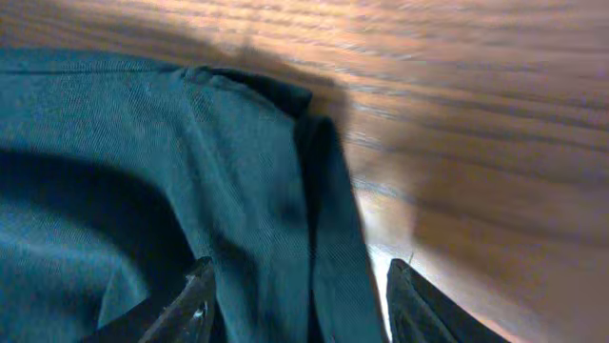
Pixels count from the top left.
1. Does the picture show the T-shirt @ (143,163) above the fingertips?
Yes.
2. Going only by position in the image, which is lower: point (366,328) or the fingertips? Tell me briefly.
Point (366,328) is lower in the image.
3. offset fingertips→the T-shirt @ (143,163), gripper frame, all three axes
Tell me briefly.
It needs 0.083 metres to the left, 0.008 metres up and 0.075 metres forward.
